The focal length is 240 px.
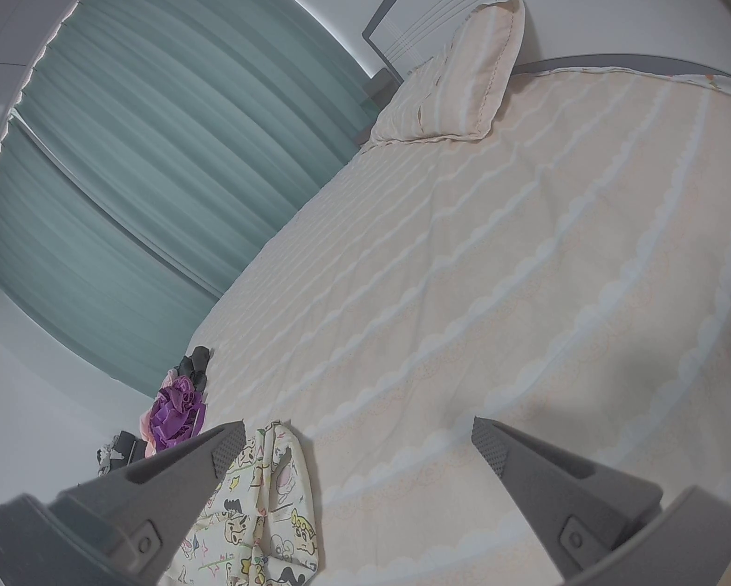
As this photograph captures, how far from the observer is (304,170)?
1376 millimetres

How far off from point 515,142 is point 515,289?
11.03 inches

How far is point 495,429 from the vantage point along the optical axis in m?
0.07

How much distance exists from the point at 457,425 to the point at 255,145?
1.60 m

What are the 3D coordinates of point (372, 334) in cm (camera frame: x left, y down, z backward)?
(-0.9, 4.7, -27.4)

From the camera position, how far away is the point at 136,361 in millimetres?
1579

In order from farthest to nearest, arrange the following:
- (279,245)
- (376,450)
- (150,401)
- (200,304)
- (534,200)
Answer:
(150,401)
(200,304)
(279,245)
(534,200)
(376,450)

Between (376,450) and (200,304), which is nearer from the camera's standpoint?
(376,450)

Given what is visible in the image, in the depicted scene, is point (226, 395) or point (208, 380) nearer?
point (226, 395)

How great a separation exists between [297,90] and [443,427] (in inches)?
66.23

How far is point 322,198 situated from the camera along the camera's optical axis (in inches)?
38.71

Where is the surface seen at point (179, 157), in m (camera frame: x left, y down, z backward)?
(1.088, -0.819, -1.088)

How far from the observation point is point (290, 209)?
4.776 ft

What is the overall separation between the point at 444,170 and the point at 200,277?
1673mm

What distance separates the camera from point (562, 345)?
0.455 ft

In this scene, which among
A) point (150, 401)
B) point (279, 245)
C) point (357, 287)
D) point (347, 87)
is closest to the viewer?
point (357, 287)

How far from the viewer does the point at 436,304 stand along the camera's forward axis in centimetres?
23.8

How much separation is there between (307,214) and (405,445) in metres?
0.98

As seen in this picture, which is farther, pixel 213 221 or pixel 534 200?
pixel 213 221

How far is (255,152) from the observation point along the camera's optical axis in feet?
4.05

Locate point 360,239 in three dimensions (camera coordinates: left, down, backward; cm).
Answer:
(0.9, -10.2, -45.4)

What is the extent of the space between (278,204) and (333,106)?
0.70 m

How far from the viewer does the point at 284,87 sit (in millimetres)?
1110
